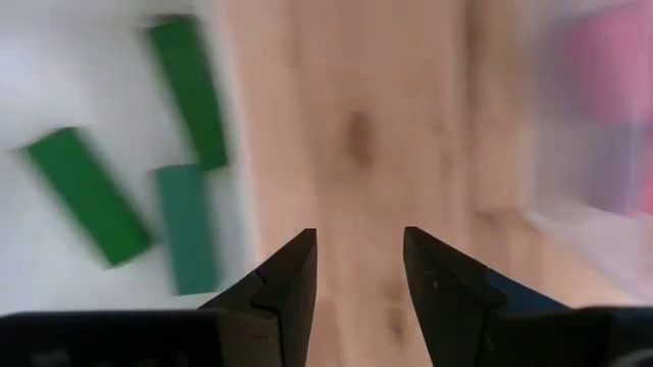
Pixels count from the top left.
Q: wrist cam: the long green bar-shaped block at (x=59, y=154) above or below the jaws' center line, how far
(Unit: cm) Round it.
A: up by 1 cm
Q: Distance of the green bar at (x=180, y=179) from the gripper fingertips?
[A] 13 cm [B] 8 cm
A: A
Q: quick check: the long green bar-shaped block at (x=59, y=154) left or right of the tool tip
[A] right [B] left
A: B
